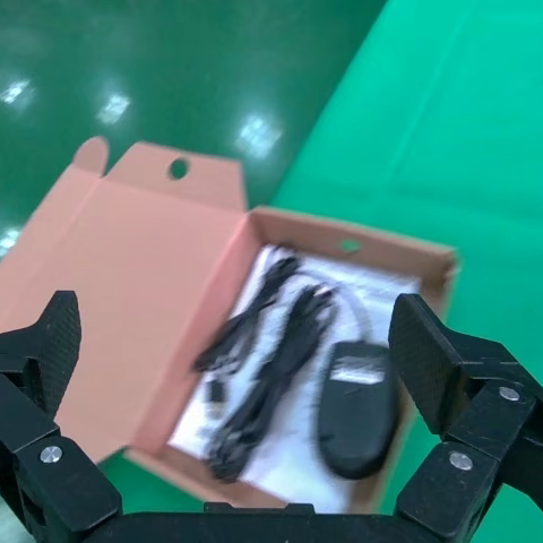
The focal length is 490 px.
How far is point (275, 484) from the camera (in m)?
0.366
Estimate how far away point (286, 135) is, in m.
0.525
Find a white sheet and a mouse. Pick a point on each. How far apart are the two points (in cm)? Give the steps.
White sheet: at (381, 296), depth ~ 40.4 cm
Mouse: at (354, 405), depth ~ 35.8 cm
Offset across the image ~ 8.5 cm
Depth offset = 40.4 - 35.8 = 4.6 cm
Distance = sqrt(offset across the image**2 + depth offset**2) = sqrt(8.5**2 + 4.6**2) = 9.7 cm
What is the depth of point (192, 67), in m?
0.629
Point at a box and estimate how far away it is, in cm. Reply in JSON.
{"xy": [361, 240], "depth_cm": 40.2}
